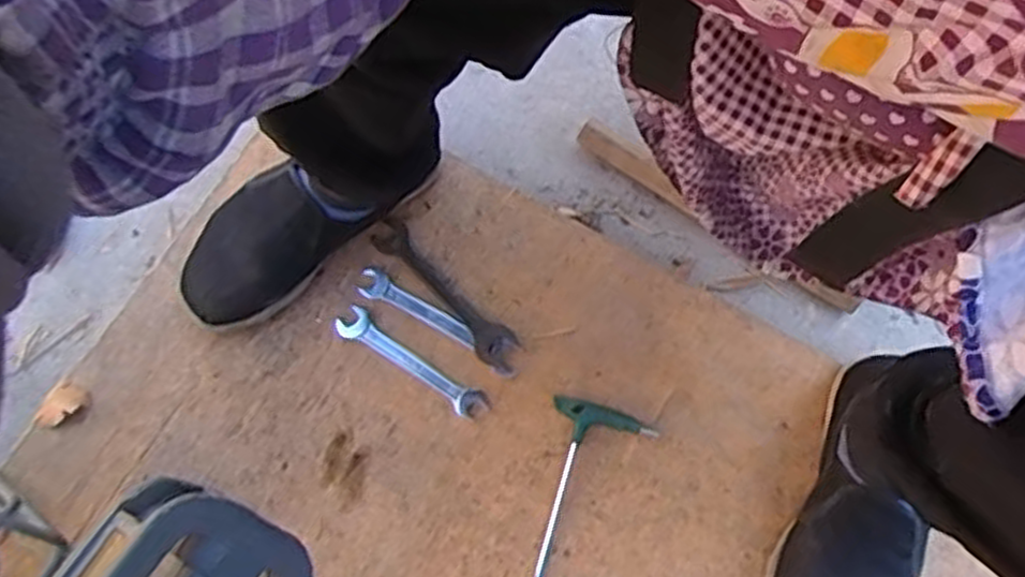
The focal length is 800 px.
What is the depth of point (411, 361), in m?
0.69
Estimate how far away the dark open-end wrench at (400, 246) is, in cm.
70.7
